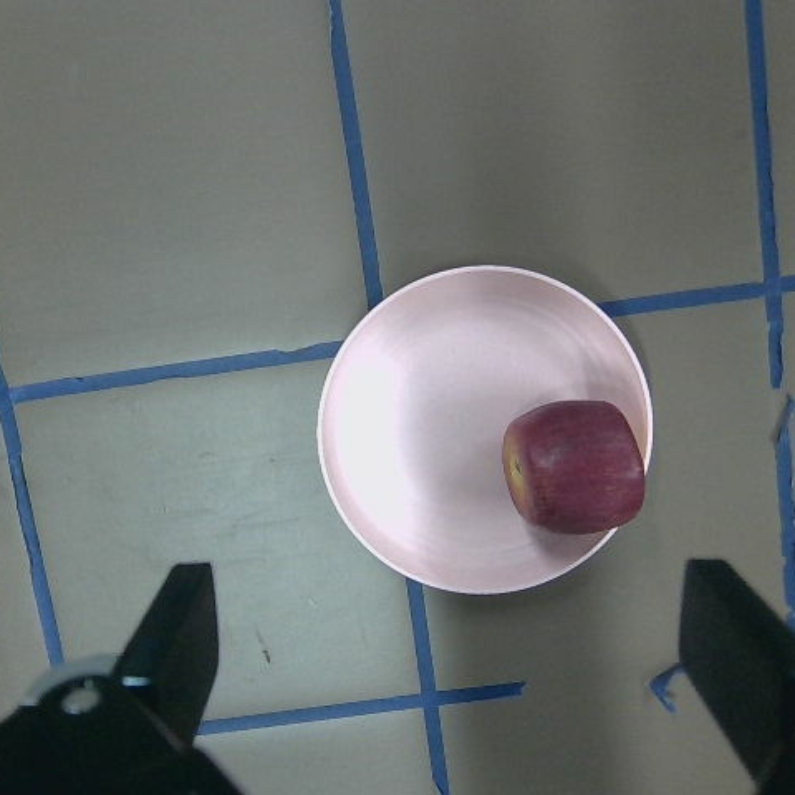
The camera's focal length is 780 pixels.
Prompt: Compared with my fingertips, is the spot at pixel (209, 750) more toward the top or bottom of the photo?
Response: Bottom

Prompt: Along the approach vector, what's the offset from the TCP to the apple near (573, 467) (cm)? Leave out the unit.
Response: 24.6

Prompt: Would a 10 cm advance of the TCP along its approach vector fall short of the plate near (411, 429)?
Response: Yes

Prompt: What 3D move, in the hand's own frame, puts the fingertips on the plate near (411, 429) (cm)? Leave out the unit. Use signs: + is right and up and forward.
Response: -0.6, -4.9, 31.6

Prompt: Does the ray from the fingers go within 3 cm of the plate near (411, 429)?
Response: No

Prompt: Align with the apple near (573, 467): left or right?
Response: right

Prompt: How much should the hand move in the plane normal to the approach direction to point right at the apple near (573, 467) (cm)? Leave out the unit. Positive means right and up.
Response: 7.9, -5.1

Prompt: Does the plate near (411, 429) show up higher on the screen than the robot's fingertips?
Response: Yes

